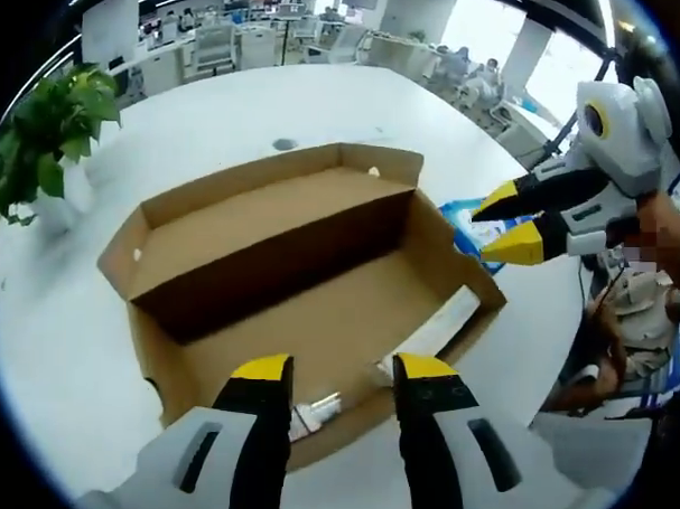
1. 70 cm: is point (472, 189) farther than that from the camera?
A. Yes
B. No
B. No
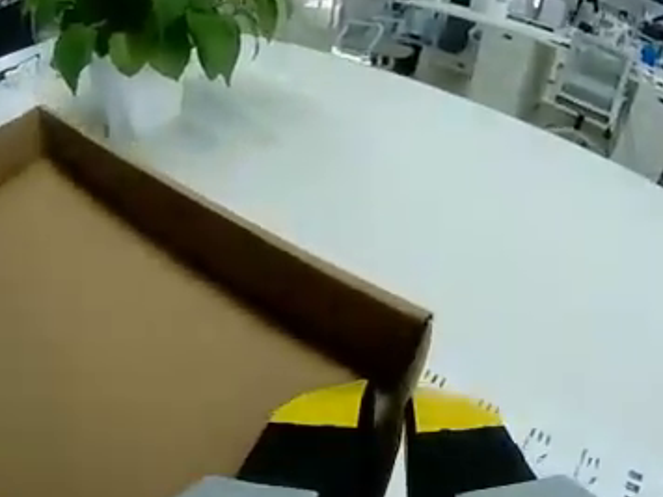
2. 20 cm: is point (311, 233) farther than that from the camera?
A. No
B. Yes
B. Yes
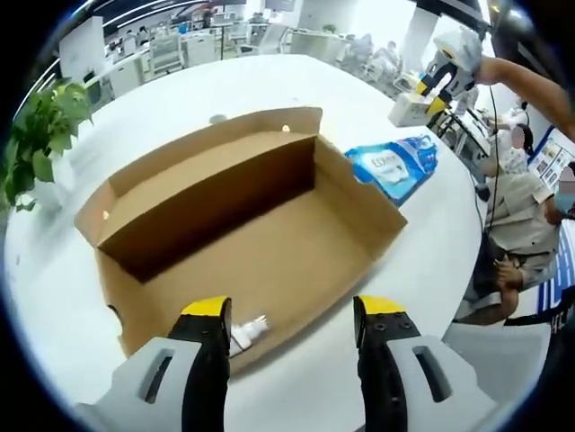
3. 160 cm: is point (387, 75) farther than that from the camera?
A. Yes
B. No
A. Yes
